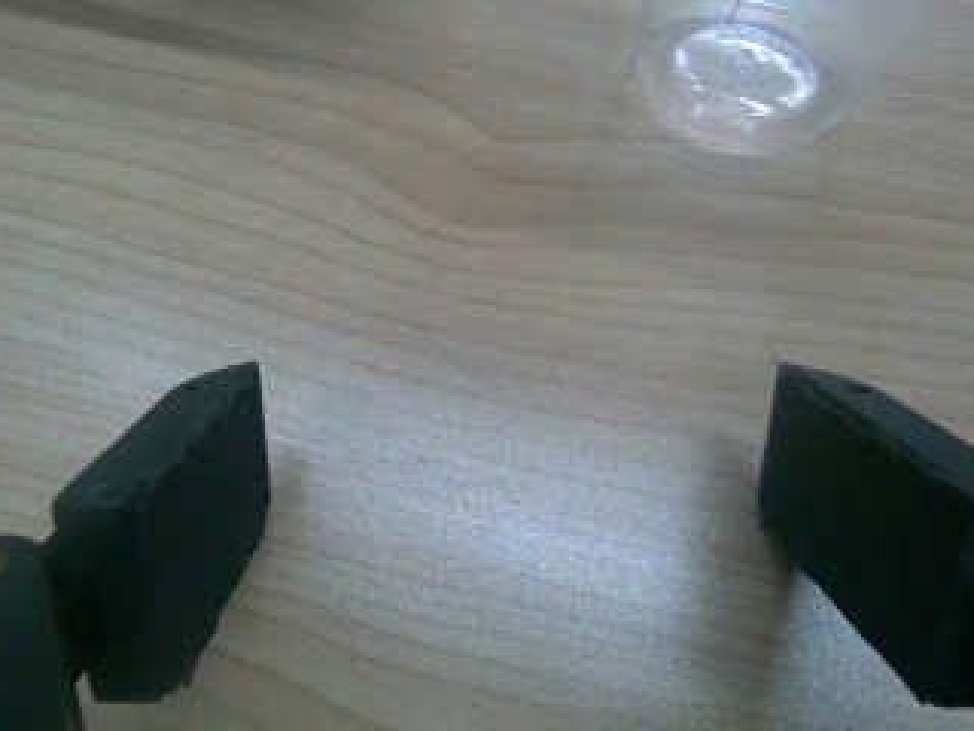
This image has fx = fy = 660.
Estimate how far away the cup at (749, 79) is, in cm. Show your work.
Real size ≈ 5.3 cm
Edge pixels: (643, 79), (875, 79)
Size in pixels = 875 - 643 = 232 px
Distance from the camera = focal length · real size / size in pixels = 660 · 5.3 / 232 = 15.1 cm
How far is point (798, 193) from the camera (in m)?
0.134
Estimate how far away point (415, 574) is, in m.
0.098
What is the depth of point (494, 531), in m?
0.101
